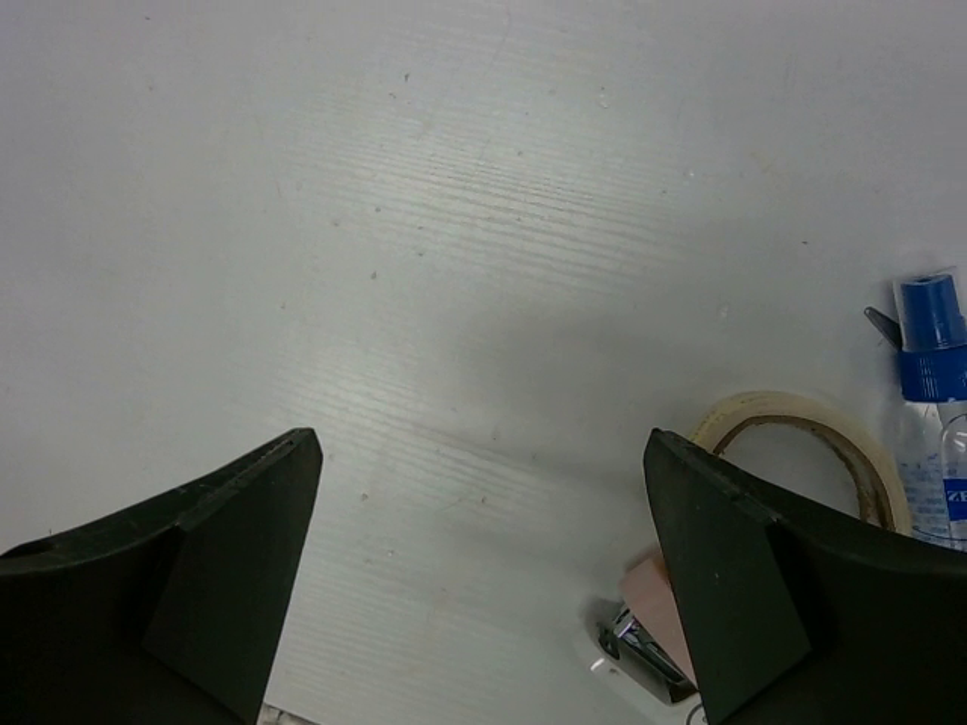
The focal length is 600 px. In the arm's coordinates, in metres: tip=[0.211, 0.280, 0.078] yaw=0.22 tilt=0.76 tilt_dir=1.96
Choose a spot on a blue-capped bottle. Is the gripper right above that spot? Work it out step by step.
Blue-capped bottle: at (929, 393)
Where the gripper would land: (513, 393)
Gap right in the image ≈ 0.131 m
Gap up in the image ≈ 0.005 m
Image right, in the arm's axes = (cos(yaw), sin(yaw)) = (cos(0.22), sin(0.22)) = (0.976, 0.218)
Image up, in the arm's axes = (-sin(yaw), cos(yaw)) = (-0.218, 0.976)
Move = gap right × image right + gap up × image up = 0.131 × (0.976, 0.218) + 0.005 × (-0.218, 0.976) = (0.127, 0.033) m
New position = tip + move = (0.211, 0.280) + (0.127, 0.033) = (0.338, 0.313) m
Length of the move = √(0.127² + 0.033²) = 0.131 m
Lined up (within 0.02 m)? 0.131 ≥ 0.02, so no
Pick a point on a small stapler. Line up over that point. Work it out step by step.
Small stapler: at (645, 639)
Where the gripper would land: (513, 393)
Gap right in the image ≈ 0.049 m
Gap up in the image ≈ -0.084 m
Image right, in the arm's axes = (cos(yaw), sin(yaw)) = (cos(0.22), sin(0.22)) = (0.976, 0.218)
Image up, in the arm's axes = (-sin(yaw), cos(yaw)) = (-0.218, 0.976)
Move = gap right × image right + gap up × image up = 0.049 × (0.976, 0.218) + (-0.084) × (-0.218, 0.976) = (0.066, -0.071) m
New position = tip + move = (0.211, 0.280) + (0.066, -0.071) = (0.277, 0.209) m
Length of the move = √(0.066² + (-0.071)²) = 0.097 m
Lined up to begin with (within 0.02 m)? 0.097 ≥ 0.02, so no
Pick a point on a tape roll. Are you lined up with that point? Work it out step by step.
Tape roll: at (786, 438)
Where the gripper would land: (513, 393)
Gap right in the image ≈ 0.097 m
Gap up in the image ≈ -0.015 m
Image right, in the arm's axes = (cos(yaw), sin(yaw)) = (cos(0.22), sin(0.22)) = (0.976, 0.218)
Image up, in the arm's axes = (-sin(yaw), cos(yaw)) = (-0.218, 0.976)
Move = gap right × image right + gap up × image up = 0.097 × (0.976, 0.218) + (-0.015) × (-0.218, 0.976) = (0.098, 0.007) m
New position = tip + move = (0.211, 0.280) + (0.098, 0.007) = (0.309, 0.287) m
Length of the move = √(0.098² + 0.007²) = 0.098 m
Lined up (within 0.02 m)? 0.098 ≥ 0.02, so no
